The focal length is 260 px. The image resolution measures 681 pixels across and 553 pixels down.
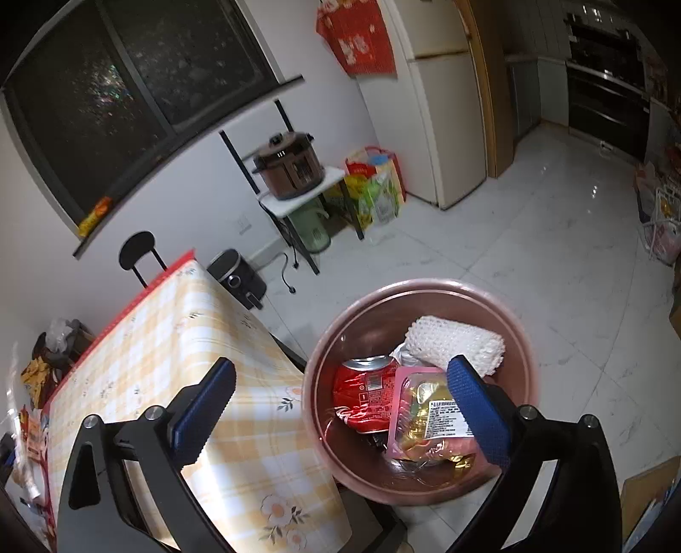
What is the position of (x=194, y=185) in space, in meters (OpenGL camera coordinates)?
(-0.755, 0.508, -1.153)

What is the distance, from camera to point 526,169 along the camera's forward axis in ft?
4.502

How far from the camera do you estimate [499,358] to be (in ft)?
0.830

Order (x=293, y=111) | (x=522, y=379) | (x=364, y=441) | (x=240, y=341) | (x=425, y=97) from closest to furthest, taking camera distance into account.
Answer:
(x=522, y=379), (x=364, y=441), (x=240, y=341), (x=425, y=97), (x=293, y=111)

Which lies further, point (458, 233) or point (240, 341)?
point (458, 233)

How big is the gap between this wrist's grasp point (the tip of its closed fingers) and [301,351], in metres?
1.082

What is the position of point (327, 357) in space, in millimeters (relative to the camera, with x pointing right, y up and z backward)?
(-13, -88, -303)

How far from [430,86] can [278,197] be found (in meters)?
0.878

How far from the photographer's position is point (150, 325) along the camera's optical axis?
0.425m

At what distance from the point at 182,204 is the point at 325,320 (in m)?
0.965

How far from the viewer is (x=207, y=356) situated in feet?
0.937

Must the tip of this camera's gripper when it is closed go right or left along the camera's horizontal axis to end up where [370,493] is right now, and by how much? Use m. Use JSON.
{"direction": "right", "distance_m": 0.028}

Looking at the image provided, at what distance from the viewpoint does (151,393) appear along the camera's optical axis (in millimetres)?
310

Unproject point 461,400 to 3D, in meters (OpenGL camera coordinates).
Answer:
(0.051, -0.050, -0.094)

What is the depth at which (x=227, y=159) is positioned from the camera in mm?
1180

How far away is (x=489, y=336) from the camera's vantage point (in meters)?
0.257

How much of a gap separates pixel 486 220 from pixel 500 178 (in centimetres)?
47.8

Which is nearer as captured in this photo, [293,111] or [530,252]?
[530,252]

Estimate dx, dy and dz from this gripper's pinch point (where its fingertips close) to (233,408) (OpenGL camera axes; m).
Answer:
(-0.112, -0.095, -0.107)

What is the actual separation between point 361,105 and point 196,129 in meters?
1.001

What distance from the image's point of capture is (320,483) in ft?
0.832

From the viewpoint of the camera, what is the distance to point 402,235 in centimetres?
139.0

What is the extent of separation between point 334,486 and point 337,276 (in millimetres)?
1135

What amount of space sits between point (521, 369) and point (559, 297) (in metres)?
0.979

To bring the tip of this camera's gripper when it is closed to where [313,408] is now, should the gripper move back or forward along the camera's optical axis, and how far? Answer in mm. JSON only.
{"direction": "forward", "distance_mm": 132}

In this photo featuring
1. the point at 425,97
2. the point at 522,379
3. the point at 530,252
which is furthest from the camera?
the point at 530,252

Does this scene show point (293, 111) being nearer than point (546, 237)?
No
